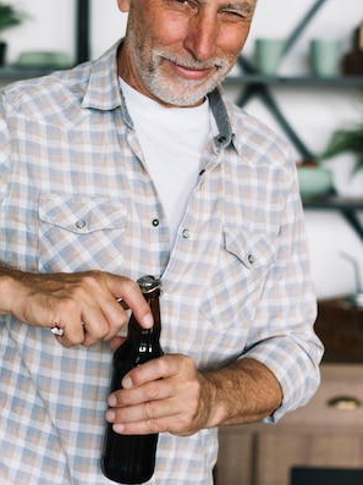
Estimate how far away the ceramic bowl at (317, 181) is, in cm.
305.7
